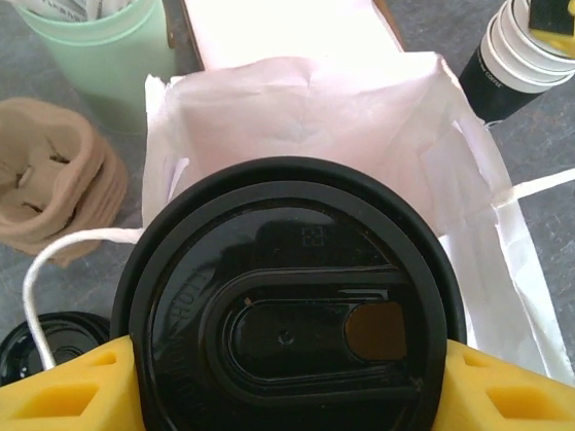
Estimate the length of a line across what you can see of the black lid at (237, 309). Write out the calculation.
Actual span ≈ 7.8 cm
Edges: (114, 308), (462, 311)
Apparent span = √((462 − 114)² + (311 − 308)²) = 348 px
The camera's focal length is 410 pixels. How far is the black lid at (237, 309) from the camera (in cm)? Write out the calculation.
Depth = focal length × actual span ÷ apparent span = 410 × 7.8 ÷ 348 = 9.2 cm
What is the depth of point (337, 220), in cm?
9.2
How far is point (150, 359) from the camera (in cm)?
8.6
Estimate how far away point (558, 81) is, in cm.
35.9
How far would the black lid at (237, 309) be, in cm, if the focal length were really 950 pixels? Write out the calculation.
Depth = focal length × actual span ÷ apparent span = 950 × 7.8 ÷ 348 = 21.3 cm
